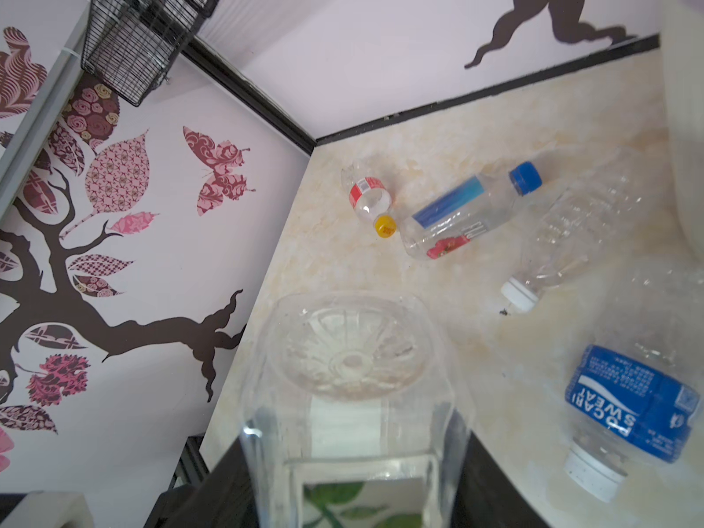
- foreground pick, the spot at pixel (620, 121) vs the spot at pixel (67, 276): spot at pixel (620, 121)
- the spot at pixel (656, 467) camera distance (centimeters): 21.7
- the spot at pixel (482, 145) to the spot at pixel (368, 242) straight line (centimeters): 21.8
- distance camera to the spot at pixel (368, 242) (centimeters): 50.4
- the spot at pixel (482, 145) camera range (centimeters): 40.9
